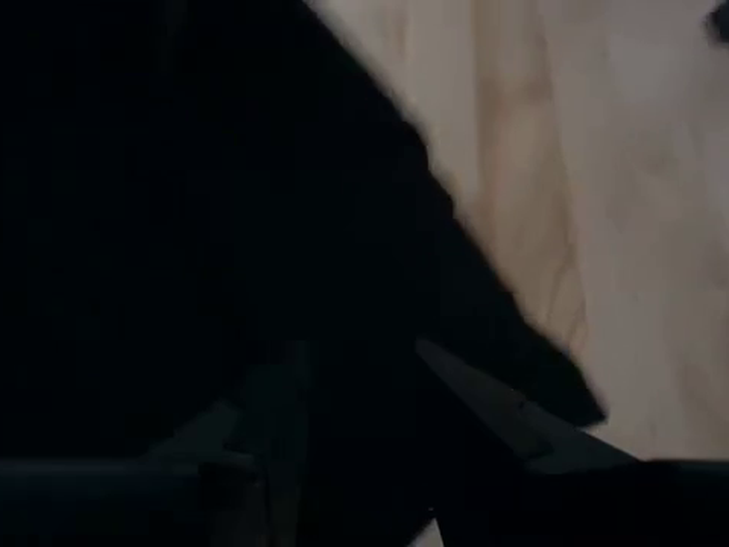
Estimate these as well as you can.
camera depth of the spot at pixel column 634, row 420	23 centimeters.
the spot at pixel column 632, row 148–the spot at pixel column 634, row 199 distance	4 centimeters.
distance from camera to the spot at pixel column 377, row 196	24 centimeters.
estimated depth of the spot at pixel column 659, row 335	25 centimeters.
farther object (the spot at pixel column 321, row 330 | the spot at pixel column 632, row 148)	The spot at pixel column 632, row 148.
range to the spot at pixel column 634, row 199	28 centimeters.
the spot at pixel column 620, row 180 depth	29 centimeters.
